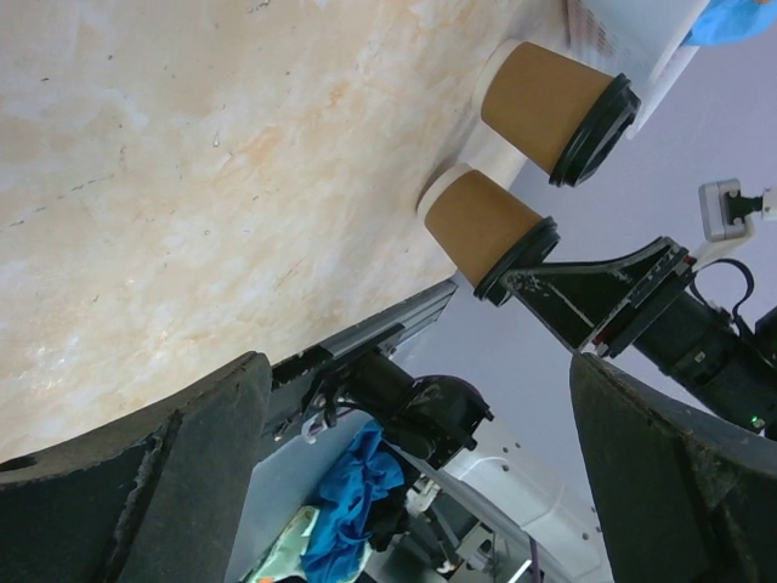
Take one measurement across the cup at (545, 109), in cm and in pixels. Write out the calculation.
True size ≈ 7.1 cm
Opposite edges: (517, 147), (581, 64)
Size in pixels = sqrt((581 - 517)^2 + (147 - 64)^2) = 105 px
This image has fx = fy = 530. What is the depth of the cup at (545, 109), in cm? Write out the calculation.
Distance from the camera = focal length * true size / size in pixels = 530 * 7.1 / 105 = 35.8 cm
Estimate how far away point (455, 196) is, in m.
0.41
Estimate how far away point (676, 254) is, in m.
0.36
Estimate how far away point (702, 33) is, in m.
0.40
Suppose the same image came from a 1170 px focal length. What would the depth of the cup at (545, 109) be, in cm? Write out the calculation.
Distance from the camera = focal length * true size / size in pixels = 1170 * 7.1 / 105 = 79.1 cm
